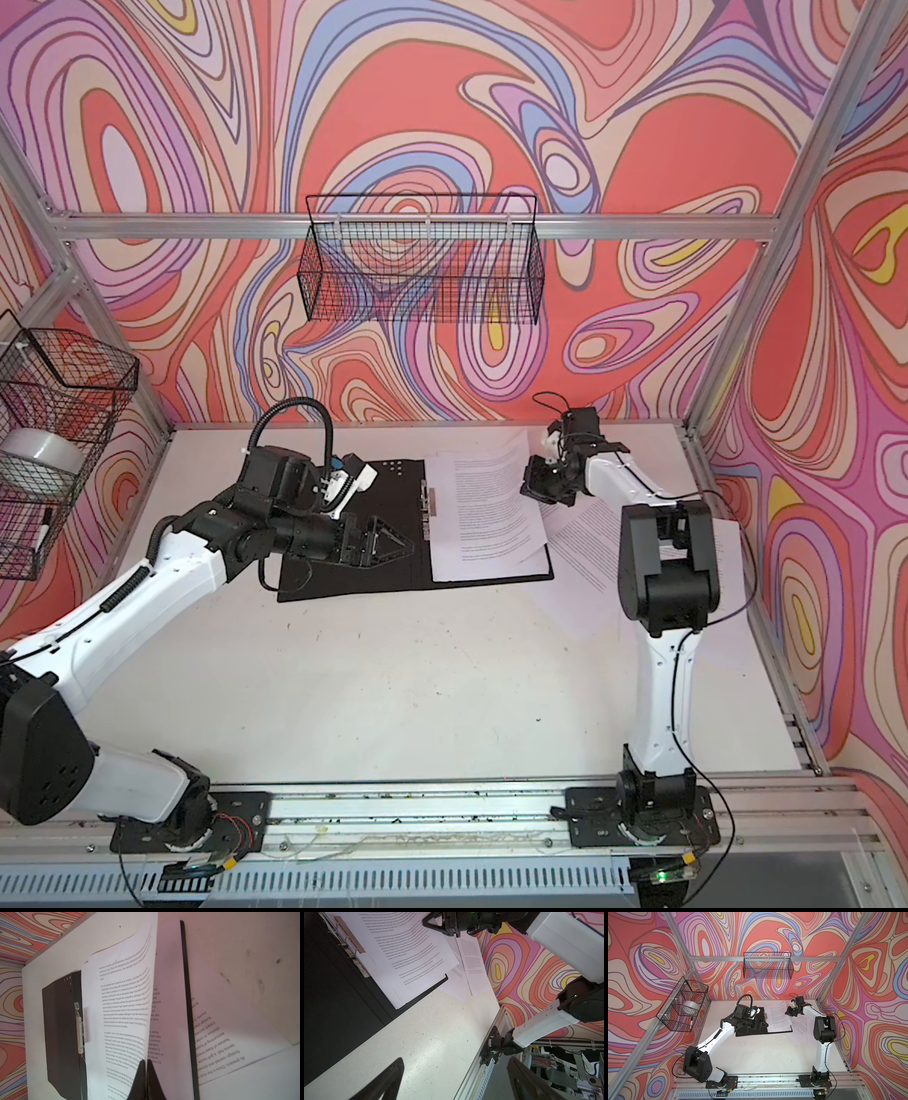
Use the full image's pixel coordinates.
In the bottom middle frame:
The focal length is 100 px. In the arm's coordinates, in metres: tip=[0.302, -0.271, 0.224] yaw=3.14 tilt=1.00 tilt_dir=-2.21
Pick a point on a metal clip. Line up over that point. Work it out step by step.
Metal clip: pixel (349, 941)
Going straight down, the gripper lands at: (391, 1048)
Error right in the picture ≈ -0.110 m
Error up in the picture ≈ 0.206 m
Picture right, in the arm's axes = (cos(yaw), sin(yaw)) = (cos(3.14), sin(3.14)) = (-1.000, 0.002)
Picture up, in the arm's axes = (-sin(yaw), cos(yaw)) = (-0.002, -1.000)
Move = error right × picture right + error up × picture up = -0.110 × (-1.000, 0.002) + 0.206 × (-0.002, -1.000) = (0.110, -0.206) m
New position = tip + move = (0.302, -0.271) + (0.110, -0.206) = (0.412, -0.477) m
Distance to move = √(0.110² + (-0.206)²) = 0.234 m
Lined up before the move (within 0.02 m)? 0.234 ≥ 0.02, so no
